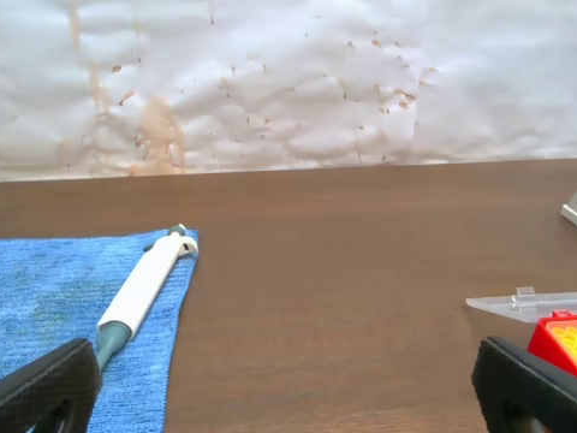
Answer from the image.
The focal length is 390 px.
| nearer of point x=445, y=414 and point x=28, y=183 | point x=445, y=414 |
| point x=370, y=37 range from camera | 55cm |
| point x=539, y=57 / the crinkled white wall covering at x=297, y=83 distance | 37cm |
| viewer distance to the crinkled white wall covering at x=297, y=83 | 57cm |
